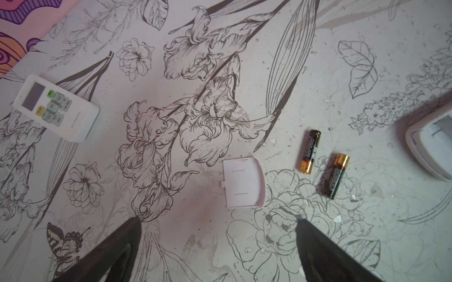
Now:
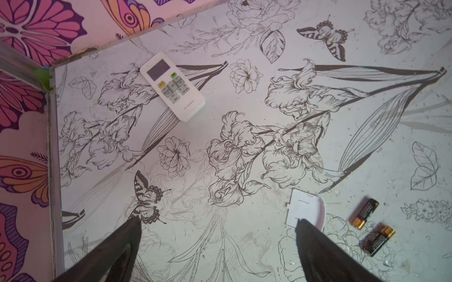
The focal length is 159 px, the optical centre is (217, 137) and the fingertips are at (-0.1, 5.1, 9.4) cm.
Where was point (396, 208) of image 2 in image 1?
[344, 128]
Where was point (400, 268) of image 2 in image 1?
[371, 197]
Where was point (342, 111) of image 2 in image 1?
[251, 46]
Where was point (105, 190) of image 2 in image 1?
[18, 264]
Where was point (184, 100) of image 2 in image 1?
[69, 116]
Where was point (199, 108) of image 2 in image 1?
[92, 118]
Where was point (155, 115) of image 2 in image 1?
[52, 149]
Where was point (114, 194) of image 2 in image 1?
[29, 264]
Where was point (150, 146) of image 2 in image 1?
[55, 188]
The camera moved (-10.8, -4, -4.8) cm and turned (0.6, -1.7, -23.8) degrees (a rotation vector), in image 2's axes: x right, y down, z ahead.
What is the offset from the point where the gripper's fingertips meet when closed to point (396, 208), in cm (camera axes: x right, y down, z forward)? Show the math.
Match in image 1: (344, 128)
Lens distortion: small
Without the rotation = (344, 128) rotated by (-0.6, 1.7, 23.8) degrees = (344, 184)
Shift in x = 344 − 396 = -52 px
Pixels from centre = 344 − 217 = 127 px
Depth = (focal length × move right − pixels from centre × move ahead) ÷ shift = (159 × (-10.8) − 127 × (-4.8)) ÷ (-52) = (-1717.2 − (-609.6)) ÷ (-52) = -1107.6 ÷ (-52) = 21.3 cm
Right of the camera ≈ 24.1 cm
Down from the camera ≈ 8.9 cm
Offset = (right, down, depth) − fingertips = (24.1, 8.9, 21.3) − (-0.1, 5.1, 9.4) = (24.2, 3.8, 11.9) cm
Would closing now pinch that exact spot? no
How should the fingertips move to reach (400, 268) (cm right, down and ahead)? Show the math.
Match in image 1: (371, 197)
Lens distortion: small
Without the rotation = (371, 197) rotated by (-0.6, 1.7, 23.8) degrees = (342, 261)
Shift in x = 342 − 400 = -58 px
Pixels from centre = 342 − 217 = 125 px
Depth = (focal length × move right − pixels from centre × move ahead) ÷ shift = (159 × (-10.8) − 125 × (-4.8)) ÷ (-58) = (-1717.2 − (-600)) ÷ (-58) = -1117.2 ÷ (-58) = 19.3 cm
Right of the camera ≈ 22.3 cm
Down from the camera ≈ 14.9 cm
Offset = (right, down, depth) − fingertips = (22.3, 14.9, 19.3) − (-0.1, 5.1, 9.4) = (22.4, 9.8, 9.9) cm
Would closing now pinch that exact spot? no
